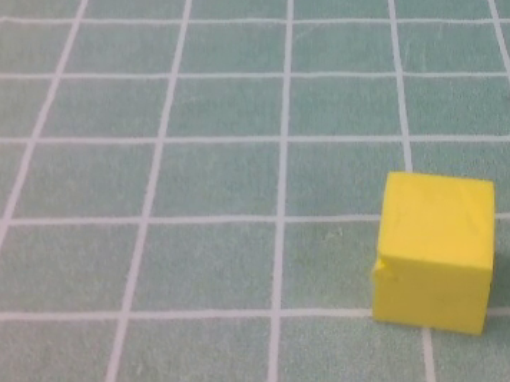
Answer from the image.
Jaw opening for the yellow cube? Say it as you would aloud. three centimetres
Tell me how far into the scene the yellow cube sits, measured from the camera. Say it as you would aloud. twenty-six centimetres
